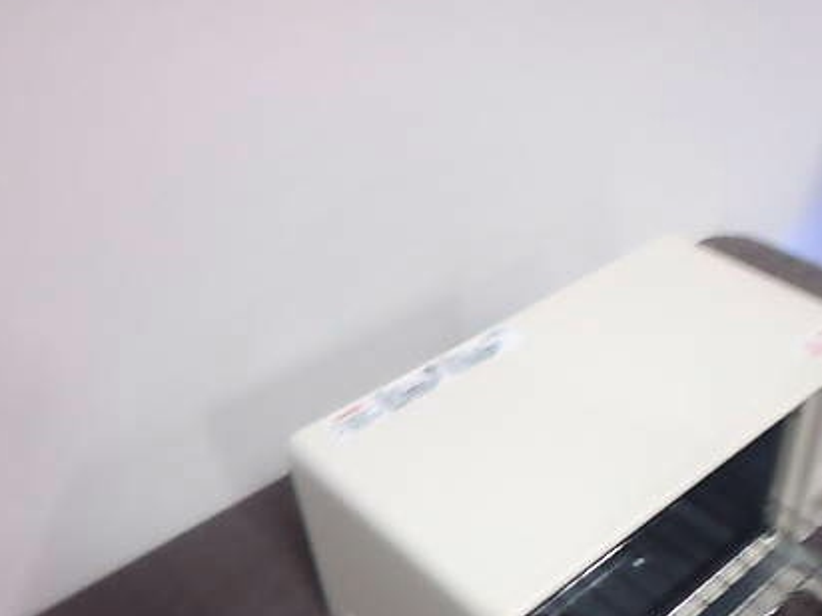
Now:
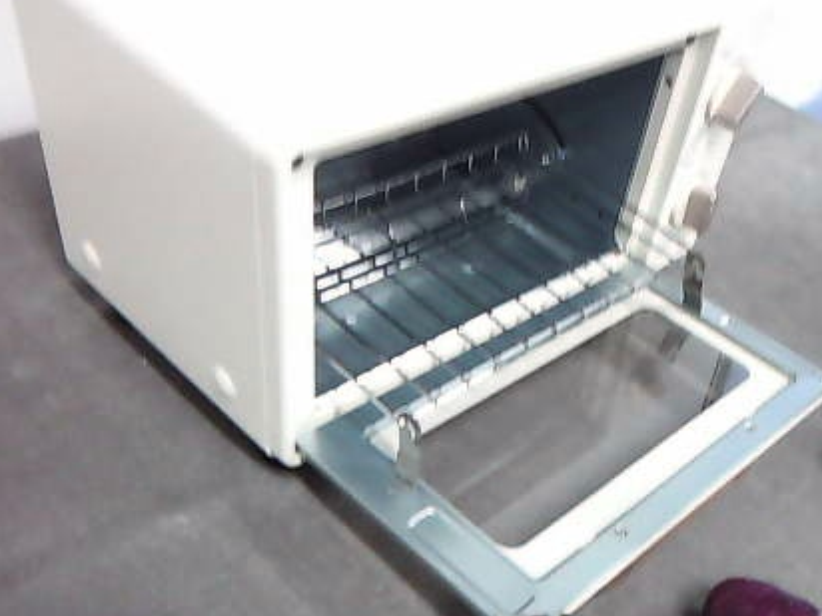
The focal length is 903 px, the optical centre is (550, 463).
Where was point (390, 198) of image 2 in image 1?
hidden
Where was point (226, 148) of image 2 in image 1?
[456, 612]
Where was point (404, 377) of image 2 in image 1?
out of view
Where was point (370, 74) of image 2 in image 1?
[551, 525]
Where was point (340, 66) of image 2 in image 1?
[529, 522]
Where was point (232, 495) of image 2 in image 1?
out of view
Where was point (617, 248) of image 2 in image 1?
[768, 530]
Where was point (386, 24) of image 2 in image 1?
[557, 463]
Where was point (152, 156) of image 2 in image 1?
[399, 592]
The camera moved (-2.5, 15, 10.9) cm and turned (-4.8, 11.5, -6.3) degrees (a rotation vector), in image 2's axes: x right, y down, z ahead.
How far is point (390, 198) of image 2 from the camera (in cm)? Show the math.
Same point in image 1: hidden, so can't triangulate
Estimated depth ≈ 59.4 cm
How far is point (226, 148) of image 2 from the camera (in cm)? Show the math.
Same point in image 1: (456, 612)
Lens distortion: small
With the camera's turn undone = (456, 612) rotated by (4.8, -11.5, 6.3) degrees = (256, 518)
Disparity in y = 518 − 148 = 370 px
Pixels from centre = 518 − 463 = 55 px
Depth = (focal length × move down − pixels from centre × move ahead) / disparity = (903 × 15 − 55 × 10.9) / 370 = (13545 − 599.5) / 370 = 12945.5 / 370 = 35.0 cm
